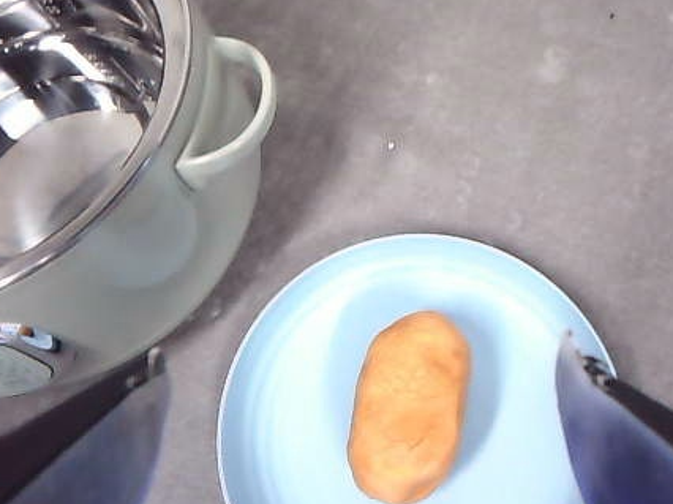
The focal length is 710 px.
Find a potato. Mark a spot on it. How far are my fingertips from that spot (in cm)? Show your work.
Where the fingertips would meet: at (365, 368), depth ≈ 13.4 cm
Potato: at (408, 408), depth ≈ 32.1 cm
Ahead = object depth − fingertip depth = 32.1 − 13.4 = 18.7 cm
Right of the fingertips ≈ 1.9 cm
Down from the fingertips ≈ 5.4 cm
Straight-line distance = √(ahead² + right² + down²) = √(18.7² + 1.9² + 5.4²) = 19.6 cm
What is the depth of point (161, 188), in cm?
31.4
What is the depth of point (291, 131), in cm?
45.9
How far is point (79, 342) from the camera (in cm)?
33.6
